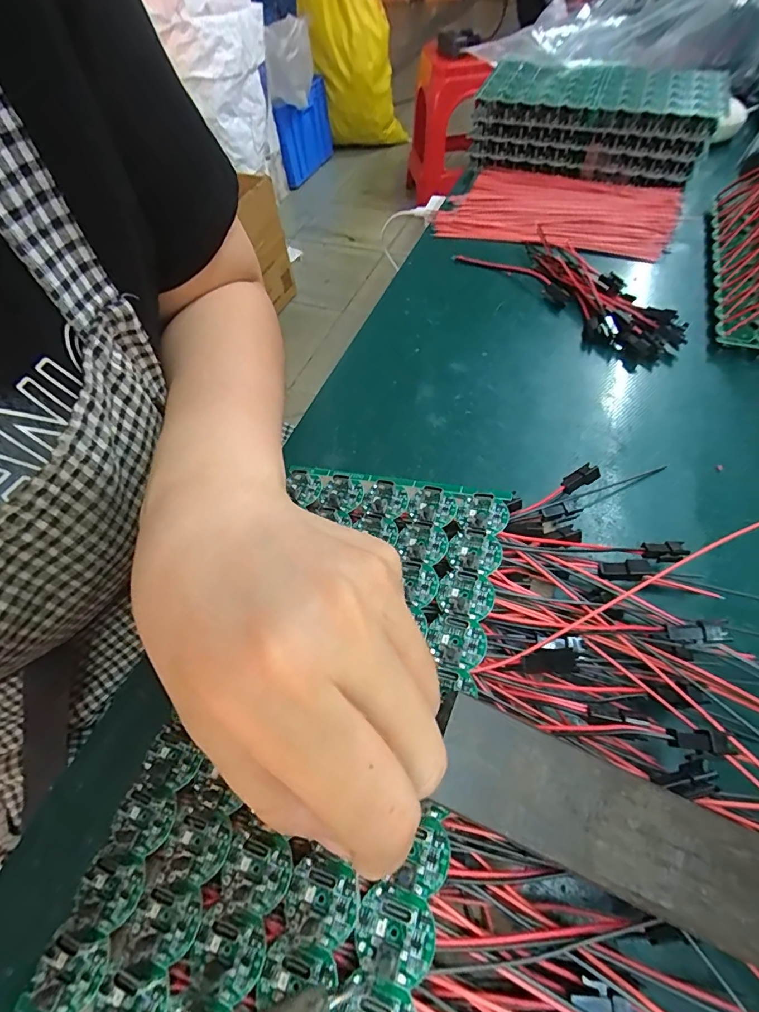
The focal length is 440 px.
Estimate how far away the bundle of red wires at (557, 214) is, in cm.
38.4
